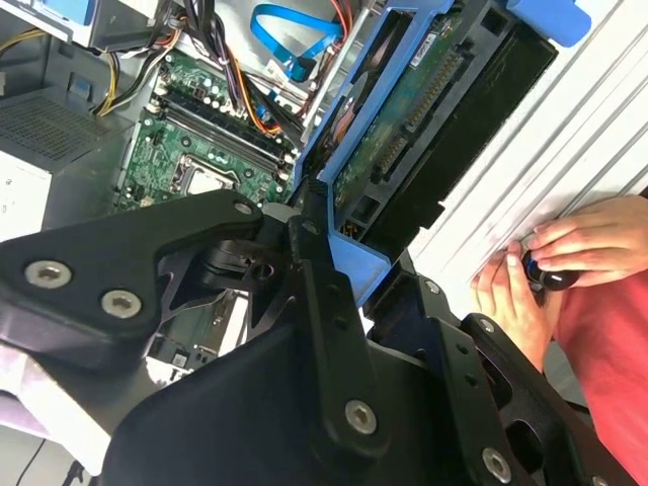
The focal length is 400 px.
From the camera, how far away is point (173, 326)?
1.429 ft

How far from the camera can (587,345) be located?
25.28 inches

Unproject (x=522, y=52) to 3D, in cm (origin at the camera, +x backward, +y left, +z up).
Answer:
(-9.7, -4.9, 4.6)

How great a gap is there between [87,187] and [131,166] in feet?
0.232

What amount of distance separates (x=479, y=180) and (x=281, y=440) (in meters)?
0.461

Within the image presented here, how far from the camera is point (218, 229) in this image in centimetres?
10.0

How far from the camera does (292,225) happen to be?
0.116 m

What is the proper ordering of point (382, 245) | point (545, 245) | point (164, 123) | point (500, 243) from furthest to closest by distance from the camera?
point (500, 243) → point (545, 245) → point (164, 123) → point (382, 245)

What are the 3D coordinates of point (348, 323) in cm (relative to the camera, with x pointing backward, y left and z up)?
(-8.5, -0.6, -1.8)

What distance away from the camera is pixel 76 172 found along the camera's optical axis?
0.353 meters

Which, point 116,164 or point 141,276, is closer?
point 141,276

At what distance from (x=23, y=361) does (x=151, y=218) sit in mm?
37

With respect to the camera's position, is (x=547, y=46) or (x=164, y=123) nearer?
(x=547, y=46)

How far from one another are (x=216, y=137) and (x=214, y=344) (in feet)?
0.758

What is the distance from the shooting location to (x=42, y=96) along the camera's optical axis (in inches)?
15.40

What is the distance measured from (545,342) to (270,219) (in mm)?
527

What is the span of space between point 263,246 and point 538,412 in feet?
0.273

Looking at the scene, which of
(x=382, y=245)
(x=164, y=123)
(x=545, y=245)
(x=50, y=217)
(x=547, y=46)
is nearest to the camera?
(x=547, y=46)

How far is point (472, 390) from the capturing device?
8.5cm

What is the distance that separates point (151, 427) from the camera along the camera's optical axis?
0.058 meters

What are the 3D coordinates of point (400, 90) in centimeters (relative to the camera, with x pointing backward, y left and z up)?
(-12.7, -2.5, 4.7)

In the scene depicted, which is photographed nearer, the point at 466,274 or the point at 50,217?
the point at 50,217

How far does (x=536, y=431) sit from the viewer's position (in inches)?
3.80
